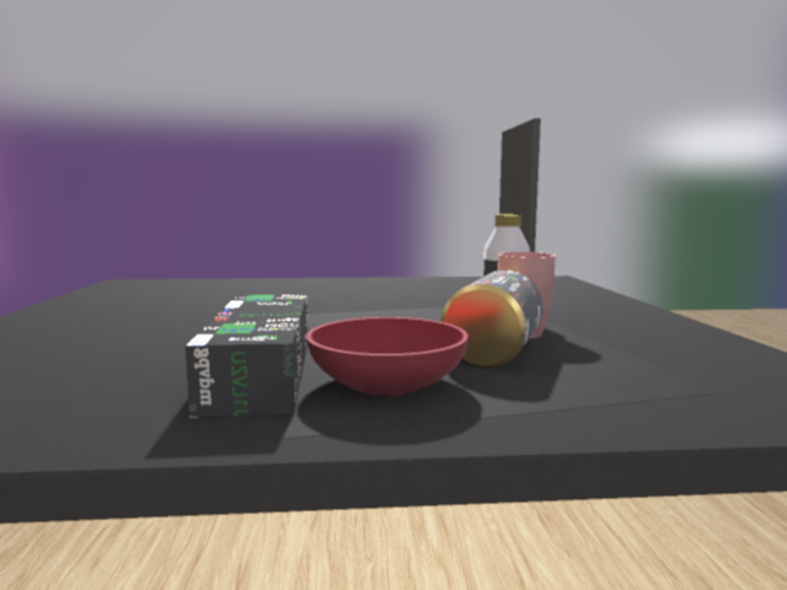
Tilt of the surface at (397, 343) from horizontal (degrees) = 50
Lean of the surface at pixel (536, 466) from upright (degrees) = 0
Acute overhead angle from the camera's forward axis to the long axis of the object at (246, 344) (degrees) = 6
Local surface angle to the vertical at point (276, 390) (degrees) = 0
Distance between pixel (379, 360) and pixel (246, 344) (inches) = 3
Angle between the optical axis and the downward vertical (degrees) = 80
